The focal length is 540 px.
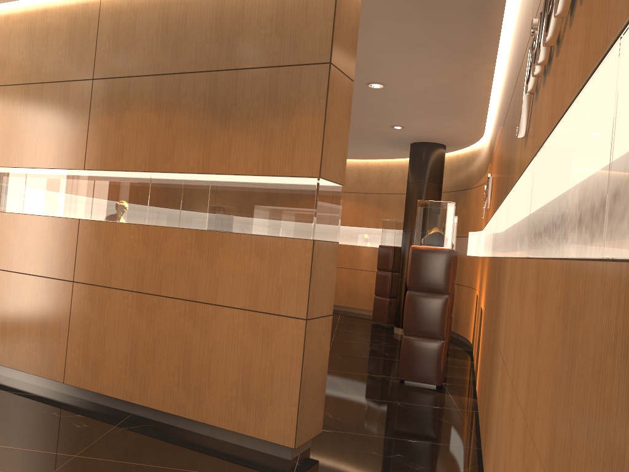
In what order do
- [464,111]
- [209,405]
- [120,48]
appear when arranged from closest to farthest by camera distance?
[209,405] → [120,48] → [464,111]

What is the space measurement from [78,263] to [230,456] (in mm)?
2033

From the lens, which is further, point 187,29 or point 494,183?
point 494,183

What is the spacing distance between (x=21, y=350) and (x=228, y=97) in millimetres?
2863

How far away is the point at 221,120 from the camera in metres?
3.88

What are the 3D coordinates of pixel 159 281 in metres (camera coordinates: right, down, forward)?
(-1.15, 0.34, 4.05)

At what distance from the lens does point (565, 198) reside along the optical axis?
139 cm

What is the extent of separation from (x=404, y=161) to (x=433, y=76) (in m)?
5.49

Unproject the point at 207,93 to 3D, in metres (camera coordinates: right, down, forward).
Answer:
(-0.77, -1.03, 3.94)

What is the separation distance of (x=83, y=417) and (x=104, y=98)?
2.47 m

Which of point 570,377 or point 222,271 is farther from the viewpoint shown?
point 222,271

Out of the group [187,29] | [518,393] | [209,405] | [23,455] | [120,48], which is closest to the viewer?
[518,393]

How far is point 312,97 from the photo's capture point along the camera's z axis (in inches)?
140

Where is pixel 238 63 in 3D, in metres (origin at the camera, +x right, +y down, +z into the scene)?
(-0.53, -1.21, 3.84)

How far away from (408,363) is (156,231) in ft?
10.4

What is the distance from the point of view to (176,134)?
4.05 m

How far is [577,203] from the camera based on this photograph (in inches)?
48.3

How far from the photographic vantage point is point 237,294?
3745 millimetres

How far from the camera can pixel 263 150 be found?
371 cm

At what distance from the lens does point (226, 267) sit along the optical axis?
379 centimetres

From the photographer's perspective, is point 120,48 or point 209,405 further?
point 120,48

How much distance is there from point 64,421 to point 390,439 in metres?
2.39

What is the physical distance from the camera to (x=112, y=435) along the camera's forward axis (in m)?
3.71
